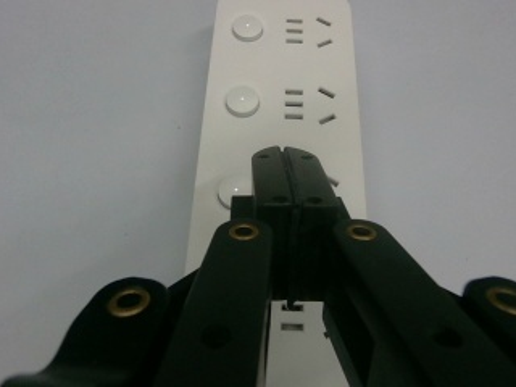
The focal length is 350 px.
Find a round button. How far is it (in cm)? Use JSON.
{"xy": [247, 26], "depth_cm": 17.1}
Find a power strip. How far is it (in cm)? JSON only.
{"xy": [282, 84], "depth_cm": 16.0}
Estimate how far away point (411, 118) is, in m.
0.19
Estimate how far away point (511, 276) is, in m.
0.16
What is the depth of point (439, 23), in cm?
21.5
